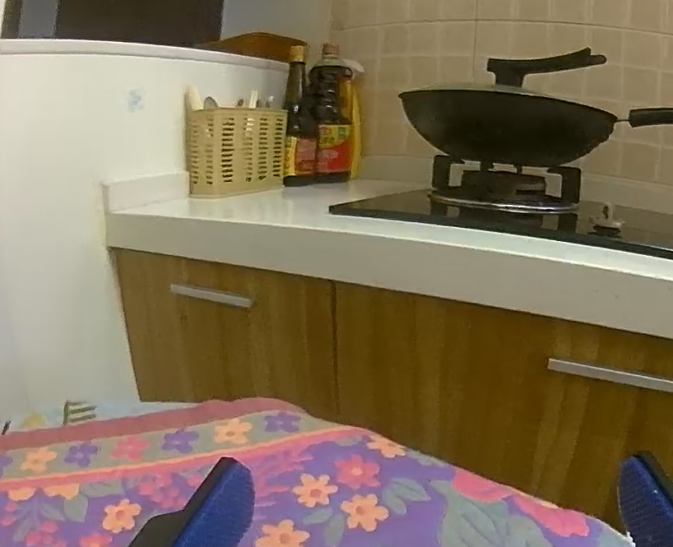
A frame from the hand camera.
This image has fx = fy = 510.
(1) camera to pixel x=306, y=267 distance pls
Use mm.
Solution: about 521 mm
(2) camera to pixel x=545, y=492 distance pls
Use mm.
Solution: about 448 mm
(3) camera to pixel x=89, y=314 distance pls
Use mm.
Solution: about 697 mm
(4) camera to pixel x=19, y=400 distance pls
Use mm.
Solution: about 590 mm
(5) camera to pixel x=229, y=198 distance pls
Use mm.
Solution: about 779 mm
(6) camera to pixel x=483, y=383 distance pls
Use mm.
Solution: about 460 mm
